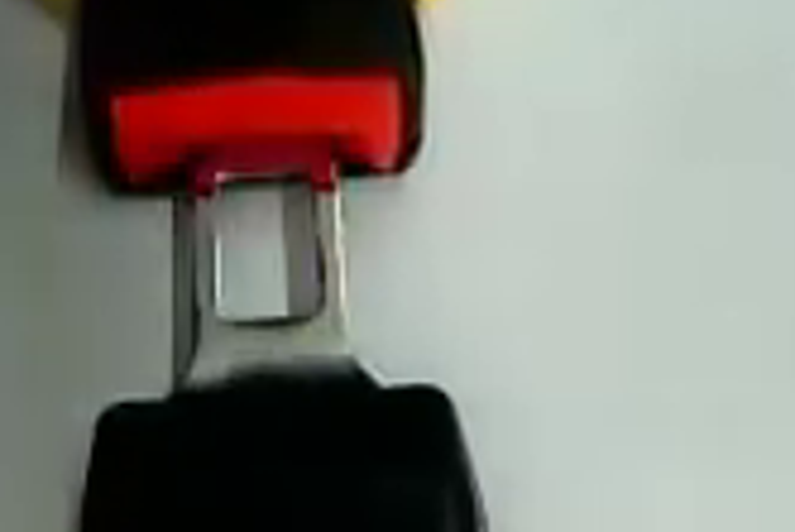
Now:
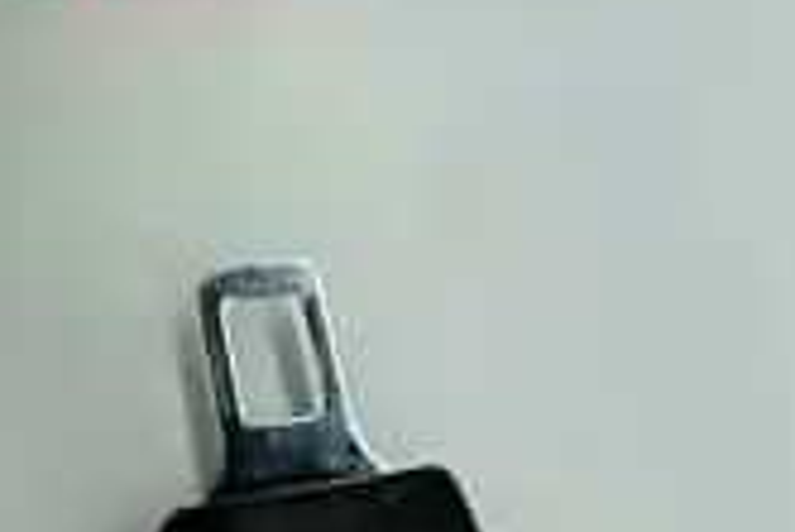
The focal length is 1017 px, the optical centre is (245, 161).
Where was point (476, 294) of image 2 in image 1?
out of view
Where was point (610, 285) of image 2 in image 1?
out of view
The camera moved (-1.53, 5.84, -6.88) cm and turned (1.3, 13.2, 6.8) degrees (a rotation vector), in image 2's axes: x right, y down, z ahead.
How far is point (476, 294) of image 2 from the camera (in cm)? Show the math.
In image 1: out of view, so can't triangulate
Depth by eye ≈ 19.2 cm
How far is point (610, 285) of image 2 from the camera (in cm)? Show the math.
In image 1: out of view, so can't triangulate
Depth by eye ≈ 19.6 cm
